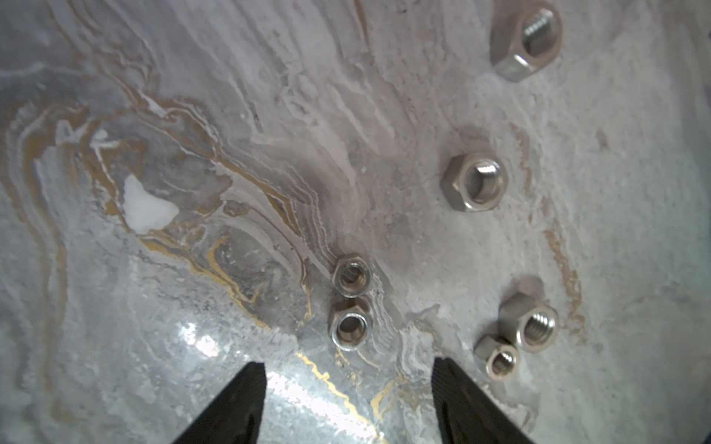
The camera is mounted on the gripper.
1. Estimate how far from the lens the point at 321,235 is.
approximately 111mm
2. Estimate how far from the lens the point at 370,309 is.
approximately 119mm
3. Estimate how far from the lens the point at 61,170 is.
approximately 93mm
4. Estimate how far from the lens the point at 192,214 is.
approximately 102mm
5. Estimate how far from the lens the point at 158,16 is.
approximately 91mm
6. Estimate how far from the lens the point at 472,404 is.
approximately 67mm
